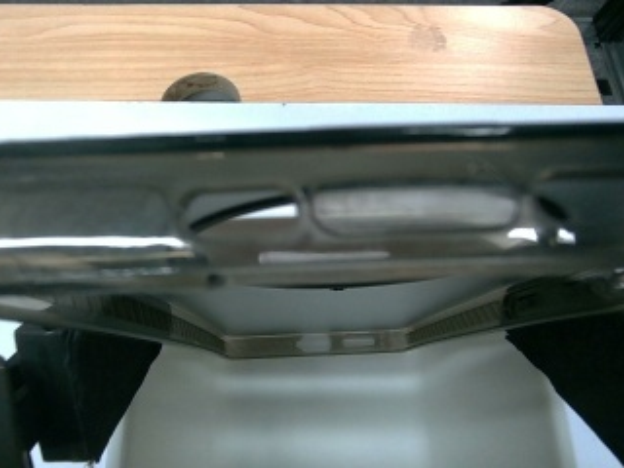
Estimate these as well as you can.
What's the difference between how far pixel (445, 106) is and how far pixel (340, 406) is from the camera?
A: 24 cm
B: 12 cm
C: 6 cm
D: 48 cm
C
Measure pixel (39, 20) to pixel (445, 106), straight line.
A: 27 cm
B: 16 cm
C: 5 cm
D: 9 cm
A
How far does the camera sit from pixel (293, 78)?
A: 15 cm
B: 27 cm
B
